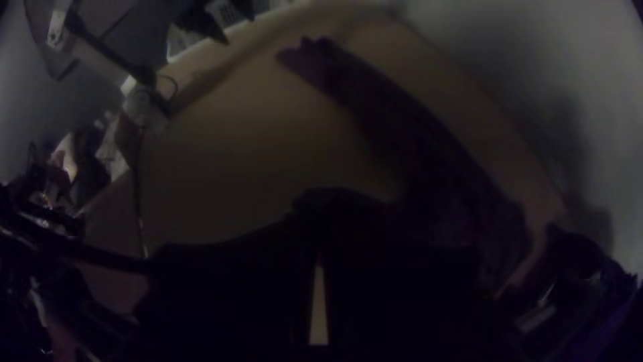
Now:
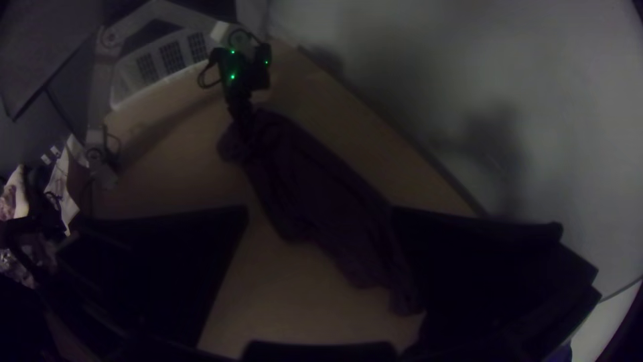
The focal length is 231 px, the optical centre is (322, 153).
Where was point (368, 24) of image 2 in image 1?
out of view
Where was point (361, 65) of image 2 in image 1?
[435, 17]
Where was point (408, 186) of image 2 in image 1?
[492, 142]
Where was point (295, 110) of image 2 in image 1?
[368, 54]
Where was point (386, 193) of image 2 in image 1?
[469, 146]
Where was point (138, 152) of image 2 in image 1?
[192, 97]
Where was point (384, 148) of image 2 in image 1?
[466, 99]
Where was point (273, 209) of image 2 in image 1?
[344, 153]
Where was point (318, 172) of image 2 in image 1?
[397, 115]
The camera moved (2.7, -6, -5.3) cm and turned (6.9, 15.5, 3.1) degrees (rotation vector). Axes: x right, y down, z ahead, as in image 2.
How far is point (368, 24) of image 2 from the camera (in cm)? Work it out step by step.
Same point in image 1: out of view, so can't triangulate
Depth by eye ≈ 60.0 cm
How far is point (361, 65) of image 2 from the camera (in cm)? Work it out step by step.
Same point in image 1: (435, 17)
Lens distortion: too large to triangulate
Depth by eye ≈ 70.9 cm
